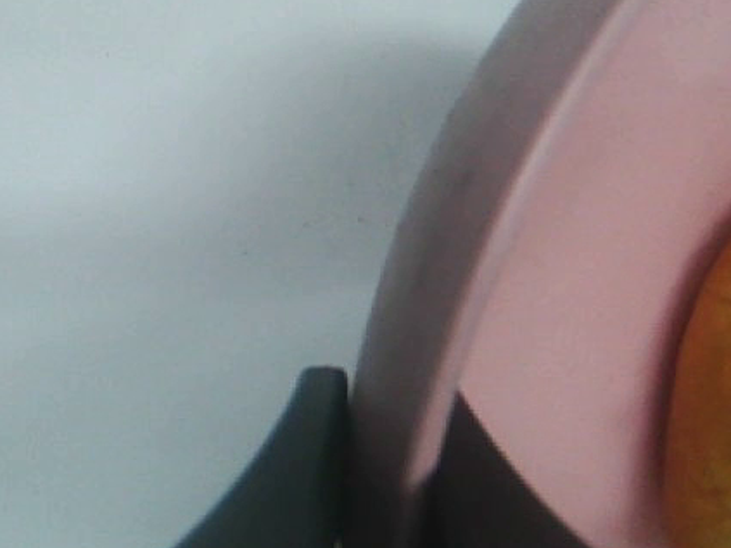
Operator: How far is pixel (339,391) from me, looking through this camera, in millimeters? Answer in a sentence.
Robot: It's roughly 113 mm from the lens.
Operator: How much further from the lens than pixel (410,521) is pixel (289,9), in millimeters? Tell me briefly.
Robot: Something like 168 mm.
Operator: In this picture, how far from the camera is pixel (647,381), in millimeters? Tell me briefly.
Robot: Maybe 152 mm.
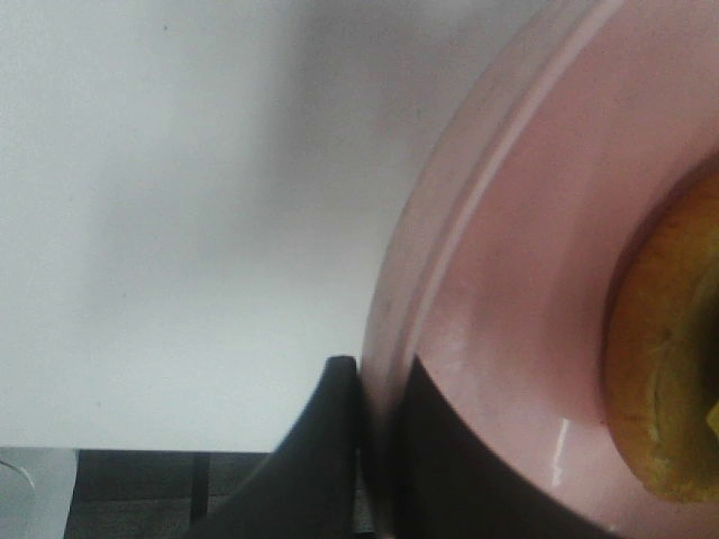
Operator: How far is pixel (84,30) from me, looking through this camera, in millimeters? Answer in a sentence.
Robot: It's roughly 146 mm from the lens.
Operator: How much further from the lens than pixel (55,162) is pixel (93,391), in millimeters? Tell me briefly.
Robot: Something like 31 mm.
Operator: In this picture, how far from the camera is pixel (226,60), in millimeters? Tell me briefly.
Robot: Maybe 161 mm.
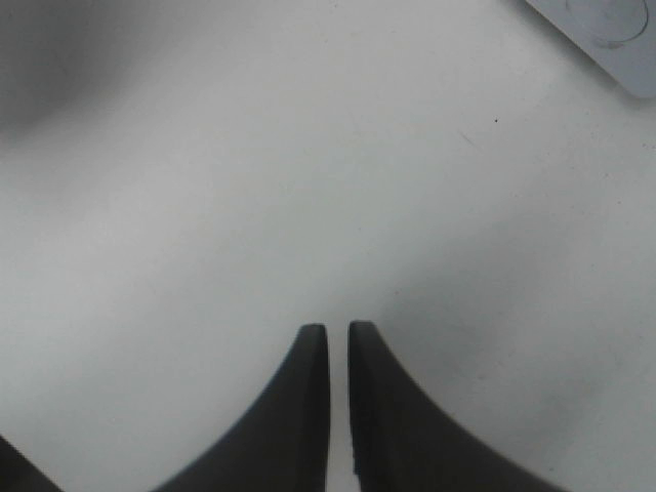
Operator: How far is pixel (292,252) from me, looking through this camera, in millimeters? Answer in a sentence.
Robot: It's roughly 231 mm from the lens.
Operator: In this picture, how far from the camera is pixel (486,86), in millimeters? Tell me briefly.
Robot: Maybe 250 mm.
